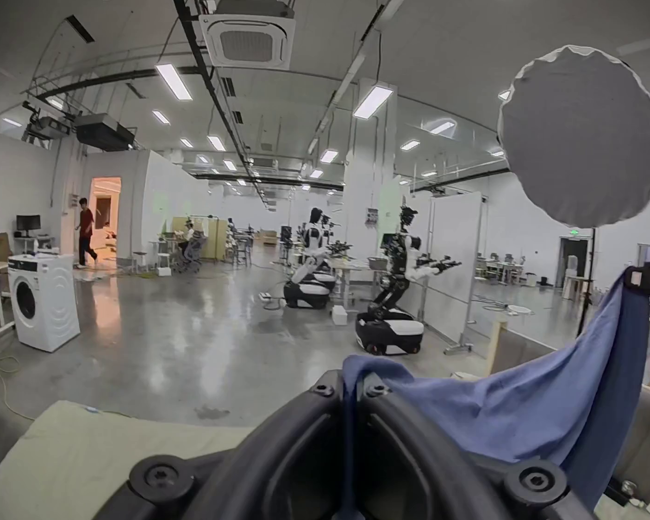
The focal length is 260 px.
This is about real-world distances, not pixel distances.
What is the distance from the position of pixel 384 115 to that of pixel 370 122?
1.357ft

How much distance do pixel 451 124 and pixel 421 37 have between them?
3.484 meters

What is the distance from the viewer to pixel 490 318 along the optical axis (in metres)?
3.961

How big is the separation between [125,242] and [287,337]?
541.8 cm

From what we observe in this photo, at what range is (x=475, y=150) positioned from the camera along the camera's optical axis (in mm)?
7056

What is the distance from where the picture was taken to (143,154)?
5.385 m

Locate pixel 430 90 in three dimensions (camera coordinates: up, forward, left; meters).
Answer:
(4.209, 5.271, -2.519)

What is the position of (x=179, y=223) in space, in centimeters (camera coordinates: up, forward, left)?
(100.0, 668.3, 408.9)

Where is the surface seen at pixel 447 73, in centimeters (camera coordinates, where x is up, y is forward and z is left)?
(412.7, 440.1, -258.6)

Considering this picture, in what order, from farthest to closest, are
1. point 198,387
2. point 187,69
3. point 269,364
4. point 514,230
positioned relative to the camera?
point 514,230
point 187,69
point 269,364
point 198,387

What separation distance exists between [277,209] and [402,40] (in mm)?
5477

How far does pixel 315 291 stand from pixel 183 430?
3.346 meters

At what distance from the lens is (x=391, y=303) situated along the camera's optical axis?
8.703 feet

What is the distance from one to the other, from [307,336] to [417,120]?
6.462 m

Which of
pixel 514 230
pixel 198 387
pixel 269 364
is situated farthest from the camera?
pixel 514 230

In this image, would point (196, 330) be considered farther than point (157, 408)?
Yes

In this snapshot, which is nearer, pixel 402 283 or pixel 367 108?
pixel 402 283

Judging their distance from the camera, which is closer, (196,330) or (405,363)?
(405,363)

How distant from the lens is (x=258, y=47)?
233.1 centimetres

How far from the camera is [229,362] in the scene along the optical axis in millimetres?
2222

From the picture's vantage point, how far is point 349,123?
20.523ft

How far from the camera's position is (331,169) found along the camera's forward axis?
24.739 ft

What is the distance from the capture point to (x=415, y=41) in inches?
144.28
